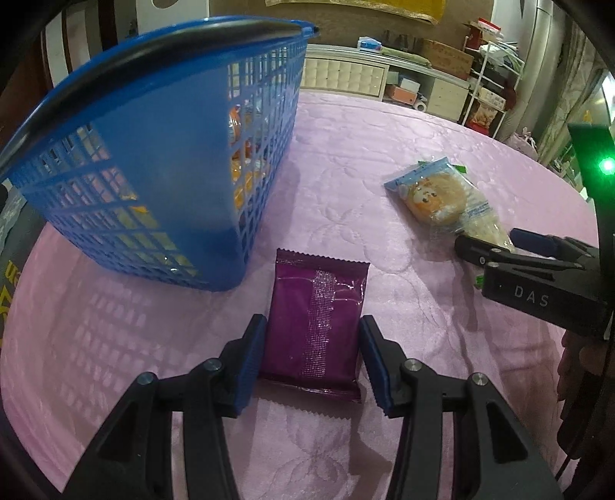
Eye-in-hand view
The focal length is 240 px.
Question: Depth reading at the purple packet near (x=316, y=323)? A rough figure will do.
Answer: 11 centimeters.

Question: I want to know how far the point at (x=500, y=344) is from the camera. A rough figure will do.
Answer: 13 centimeters.

Question: From where this photo was taken, how far away is the point at (x=364, y=437)? A rough figure will do.
Answer: 10 centimeters.

Question: Out of the point at (x=336, y=392) and the point at (x=206, y=337), which one is the farther away?
Answer: The point at (x=206, y=337).

Question: Am I right that the point at (x=359, y=440) is closer to the camera than the point at (x=436, y=301), or not? True or false?
Answer: True.

Question: From this vantage point, how far off is the point at (x=295, y=182)? A rough figure will do.
Answer: 20 centimeters.

Question: The point at (x=206, y=337) from the point at (x=359, y=440), distance? A rough figure will do.
Answer: 11 centimeters.

Question: how far the point at (x=500, y=344) from the purple packet near (x=316, y=323)
A rough figure will do.
Answer: 15 centimeters.

